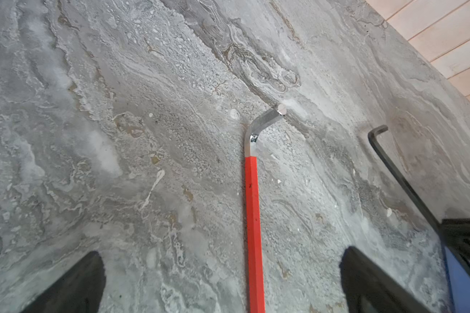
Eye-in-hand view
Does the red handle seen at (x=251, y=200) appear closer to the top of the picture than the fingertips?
Yes.
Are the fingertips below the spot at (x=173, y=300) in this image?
No.
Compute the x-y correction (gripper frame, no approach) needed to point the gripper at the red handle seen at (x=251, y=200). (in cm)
2.5 centimetres to the right, then 5.0 centimetres down.
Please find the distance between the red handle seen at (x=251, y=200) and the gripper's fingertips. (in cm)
~10.2 centimetres.
